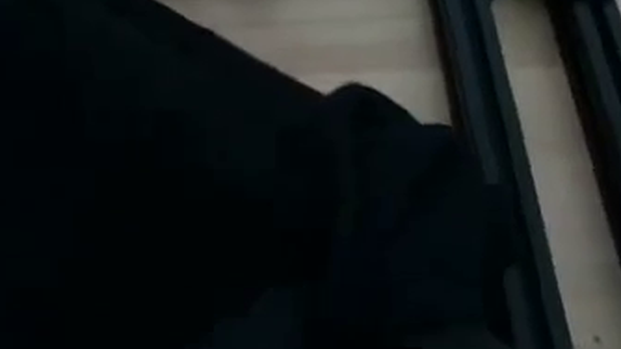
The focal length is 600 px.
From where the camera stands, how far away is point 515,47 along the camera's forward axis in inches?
10.53

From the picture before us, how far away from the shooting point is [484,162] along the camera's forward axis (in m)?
0.23

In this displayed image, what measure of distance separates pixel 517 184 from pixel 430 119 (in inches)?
1.91

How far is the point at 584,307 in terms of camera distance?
0.715ft

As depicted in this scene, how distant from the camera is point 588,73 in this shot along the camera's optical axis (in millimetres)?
252

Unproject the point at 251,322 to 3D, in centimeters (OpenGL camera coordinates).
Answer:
(-0.8, -1.9, -7.9)

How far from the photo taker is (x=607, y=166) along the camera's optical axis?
0.788 feet

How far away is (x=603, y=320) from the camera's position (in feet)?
0.71

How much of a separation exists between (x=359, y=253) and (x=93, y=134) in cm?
10.9

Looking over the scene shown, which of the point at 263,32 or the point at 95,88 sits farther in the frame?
the point at 263,32

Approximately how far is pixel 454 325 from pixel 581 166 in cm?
18.7

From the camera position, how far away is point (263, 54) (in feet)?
0.89

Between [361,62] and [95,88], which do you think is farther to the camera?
[361,62]

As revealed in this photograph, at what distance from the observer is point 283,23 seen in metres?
0.28

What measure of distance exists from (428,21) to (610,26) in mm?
75

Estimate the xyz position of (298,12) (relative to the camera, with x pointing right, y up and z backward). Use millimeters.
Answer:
(-6, 75, -282)

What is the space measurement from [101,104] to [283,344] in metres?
0.12

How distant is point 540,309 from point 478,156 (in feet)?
0.19

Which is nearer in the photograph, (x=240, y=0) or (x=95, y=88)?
(x=95, y=88)

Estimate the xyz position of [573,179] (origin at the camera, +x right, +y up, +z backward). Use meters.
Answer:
(0.101, -0.002, -0.240)

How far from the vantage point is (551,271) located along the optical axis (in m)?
0.21
